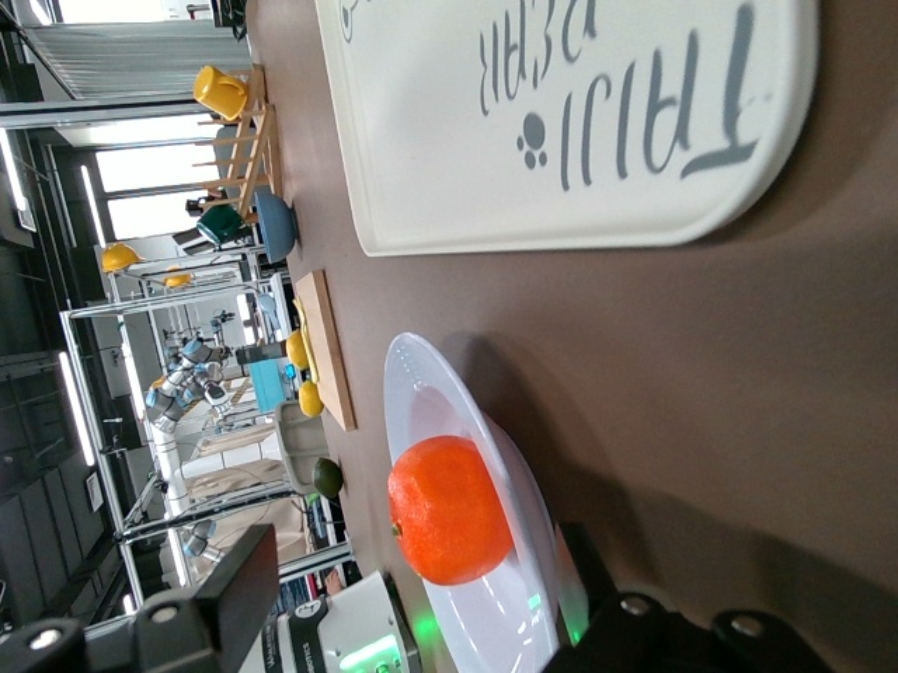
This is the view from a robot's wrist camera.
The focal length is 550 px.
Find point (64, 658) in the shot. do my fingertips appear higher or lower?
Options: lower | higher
higher
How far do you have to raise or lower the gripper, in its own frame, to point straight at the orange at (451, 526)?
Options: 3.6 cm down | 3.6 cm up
3.6 cm down
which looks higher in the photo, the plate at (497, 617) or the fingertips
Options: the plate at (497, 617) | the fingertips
the fingertips
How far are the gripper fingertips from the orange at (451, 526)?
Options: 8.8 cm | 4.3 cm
8.8 cm
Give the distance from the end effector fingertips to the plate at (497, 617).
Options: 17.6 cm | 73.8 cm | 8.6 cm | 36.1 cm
17.6 cm
